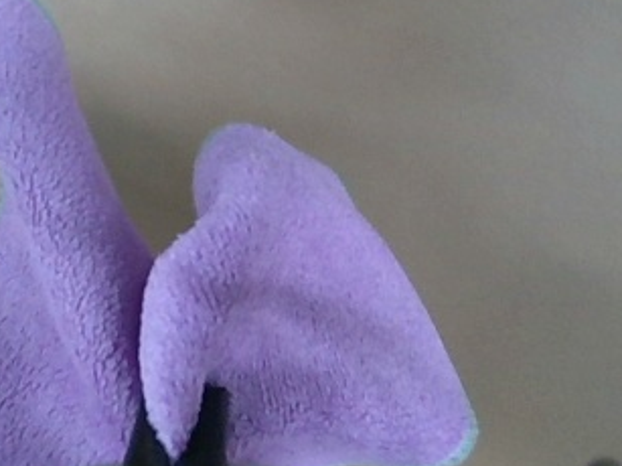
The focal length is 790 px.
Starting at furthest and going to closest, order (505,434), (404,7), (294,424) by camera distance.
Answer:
(505,434), (404,7), (294,424)

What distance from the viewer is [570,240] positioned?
18.25 inches

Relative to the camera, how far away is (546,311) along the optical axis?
0.47 metres

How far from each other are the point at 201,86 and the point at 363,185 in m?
0.12

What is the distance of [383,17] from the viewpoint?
455mm

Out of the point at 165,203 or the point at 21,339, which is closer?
the point at 21,339

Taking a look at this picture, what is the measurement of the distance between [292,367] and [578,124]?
0.33 metres

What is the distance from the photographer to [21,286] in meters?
0.18

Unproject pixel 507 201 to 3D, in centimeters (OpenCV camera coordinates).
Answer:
(11.2, -1.9, 46.4)

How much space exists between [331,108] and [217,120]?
0.07m

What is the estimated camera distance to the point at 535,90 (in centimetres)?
45.2

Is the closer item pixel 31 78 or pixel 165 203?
pixel 31 78

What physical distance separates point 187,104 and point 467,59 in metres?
0.17

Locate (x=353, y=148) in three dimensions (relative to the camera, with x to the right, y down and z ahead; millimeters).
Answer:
(25, -51, 468)

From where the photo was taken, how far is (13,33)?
0.17 metres

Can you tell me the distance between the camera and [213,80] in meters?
0.47

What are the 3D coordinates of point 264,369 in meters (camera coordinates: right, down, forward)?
(-0.010, 0.028, 0.170)

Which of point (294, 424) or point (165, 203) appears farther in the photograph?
point (165, 203)

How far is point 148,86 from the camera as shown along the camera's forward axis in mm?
478

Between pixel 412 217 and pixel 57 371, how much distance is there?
12.54 inches

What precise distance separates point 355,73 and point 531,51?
0.10 metres

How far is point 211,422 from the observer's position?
14.7 centimetres

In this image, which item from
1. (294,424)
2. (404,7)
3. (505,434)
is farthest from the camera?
(505,434)
